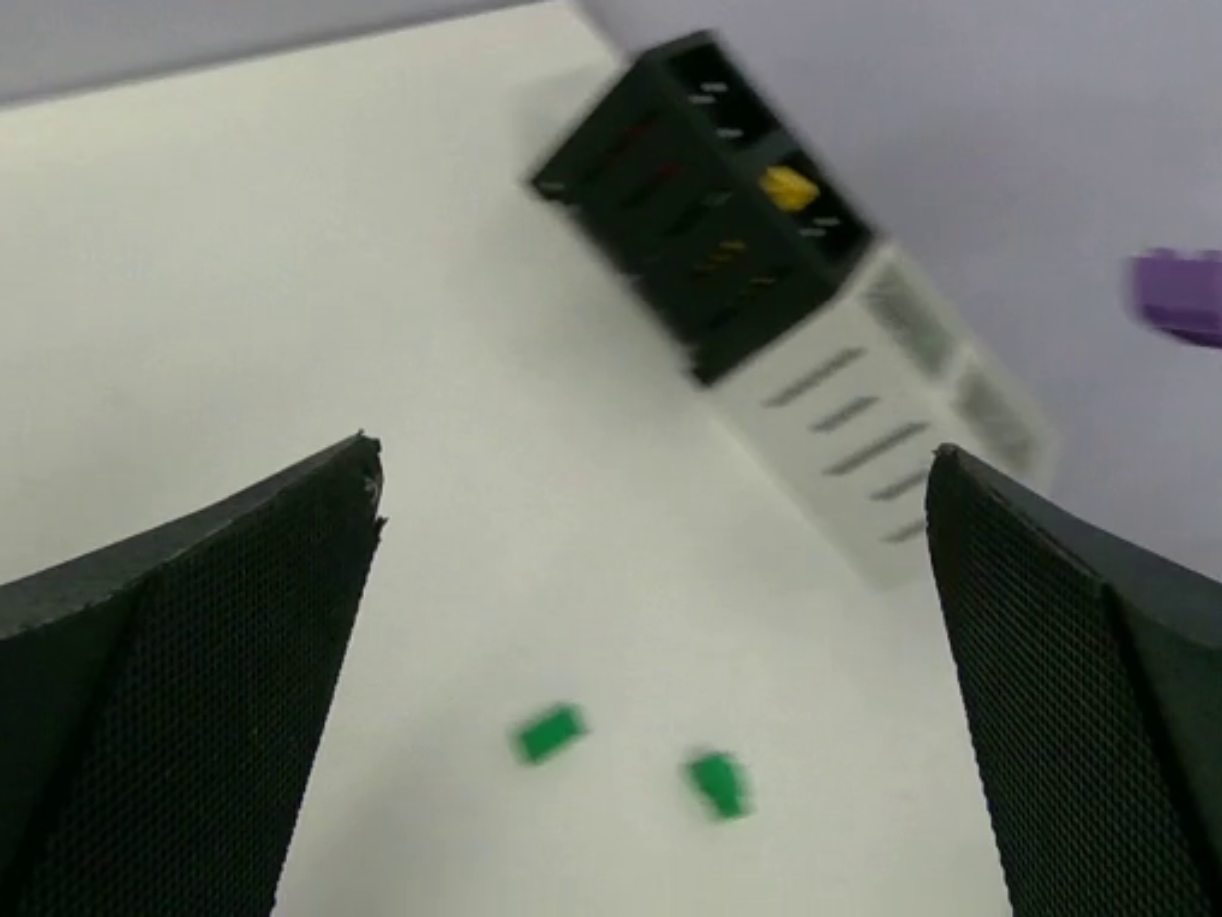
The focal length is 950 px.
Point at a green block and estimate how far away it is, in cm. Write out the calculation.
Location: (554, 730)
Edges: (520, 752), (578, 713)
Apparent size = sqrt((578 - 520)^2 + (752 - 713)^2) = 70 px
Physical size ≈ 3.3 cm
Depth = focal length * physical size / apparent size = 950 * 3.3 / 70 = 44.8 cm
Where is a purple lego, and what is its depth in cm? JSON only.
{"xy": [1206, 302], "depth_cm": 27.9}
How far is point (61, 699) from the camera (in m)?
0.074
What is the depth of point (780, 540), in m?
0.624
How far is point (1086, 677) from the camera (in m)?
0.088
